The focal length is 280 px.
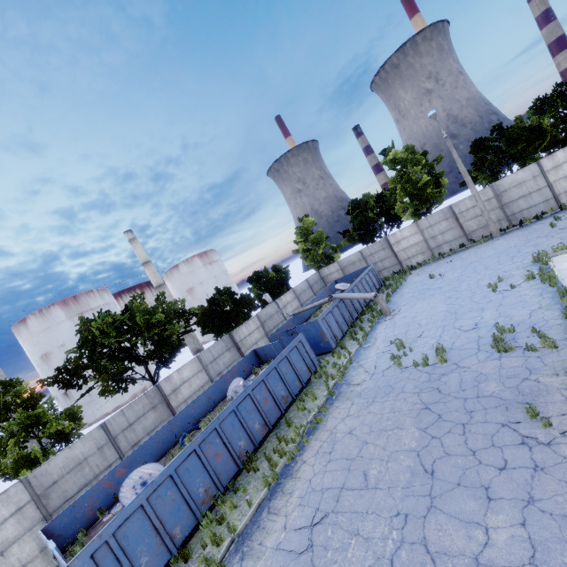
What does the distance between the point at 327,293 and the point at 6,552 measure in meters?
23.6

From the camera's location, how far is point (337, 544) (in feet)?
20.7

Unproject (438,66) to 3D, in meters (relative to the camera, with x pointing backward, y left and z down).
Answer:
(-79.19, -43.18, -60.50)

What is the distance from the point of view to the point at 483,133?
3004 inches

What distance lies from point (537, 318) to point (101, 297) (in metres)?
50.1

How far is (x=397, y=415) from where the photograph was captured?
920 cm

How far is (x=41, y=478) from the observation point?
38.3 feet

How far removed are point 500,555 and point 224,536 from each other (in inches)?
275

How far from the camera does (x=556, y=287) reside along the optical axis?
1120cm

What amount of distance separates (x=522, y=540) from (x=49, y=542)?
1192cm

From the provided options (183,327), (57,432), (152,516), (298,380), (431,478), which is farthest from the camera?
(183,327)

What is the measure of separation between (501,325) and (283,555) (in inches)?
390

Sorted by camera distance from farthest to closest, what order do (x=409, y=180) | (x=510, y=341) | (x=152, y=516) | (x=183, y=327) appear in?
1. (x=409, y=180)
2. (x=183, y=327)
3. (x=510, y=341)
4. (x=152, y=516)

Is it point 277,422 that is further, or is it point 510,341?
point 277,422

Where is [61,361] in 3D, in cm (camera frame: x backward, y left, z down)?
(-3856, 3019, 1054)

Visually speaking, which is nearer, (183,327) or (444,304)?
(444,304)

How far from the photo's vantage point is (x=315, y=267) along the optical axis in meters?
32.7

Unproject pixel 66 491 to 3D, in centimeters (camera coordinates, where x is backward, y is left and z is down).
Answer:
(-1209, 927, 886)

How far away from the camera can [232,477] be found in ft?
34.2

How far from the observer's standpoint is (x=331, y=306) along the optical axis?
61.3 ft

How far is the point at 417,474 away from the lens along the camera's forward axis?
6.89 m

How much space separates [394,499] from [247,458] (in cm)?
609

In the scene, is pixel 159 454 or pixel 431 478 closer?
pixel 431 478
